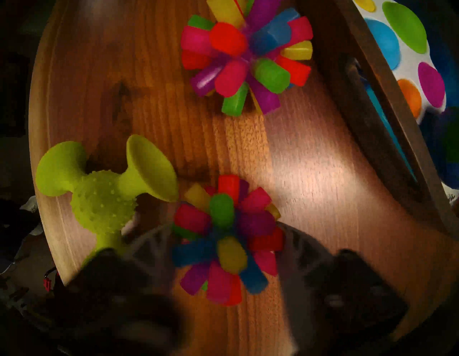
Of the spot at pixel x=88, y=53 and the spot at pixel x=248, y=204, the spot at pixel x=248, y=204 is higher.
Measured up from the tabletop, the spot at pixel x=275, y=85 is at 2 inches.
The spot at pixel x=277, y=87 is 2 inches above the tabletop.
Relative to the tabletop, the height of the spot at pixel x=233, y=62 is 2 inches.
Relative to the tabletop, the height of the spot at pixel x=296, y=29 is 2 inches.
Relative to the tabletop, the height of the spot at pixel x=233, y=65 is 2 inches.
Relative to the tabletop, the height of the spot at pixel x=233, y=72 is 2 inches.
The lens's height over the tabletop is 5 inches.
